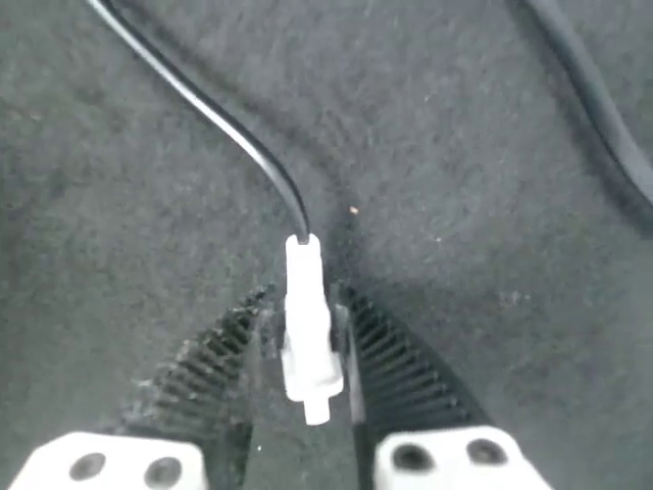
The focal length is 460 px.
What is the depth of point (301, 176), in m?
0.12
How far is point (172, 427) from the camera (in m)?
0.08
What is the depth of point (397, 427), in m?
0.08
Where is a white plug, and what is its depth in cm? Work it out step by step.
Location: (311, 366)
Endpoints: (285, 333), (331, 326)
Apparent span = √((331 - 285)² + (333 - 326)²) = 47 px
Real span ≈ 1.2 cm
Depth = focal length · real span / apparent span = 460 · 1.2 / 47 = 11.7 cm
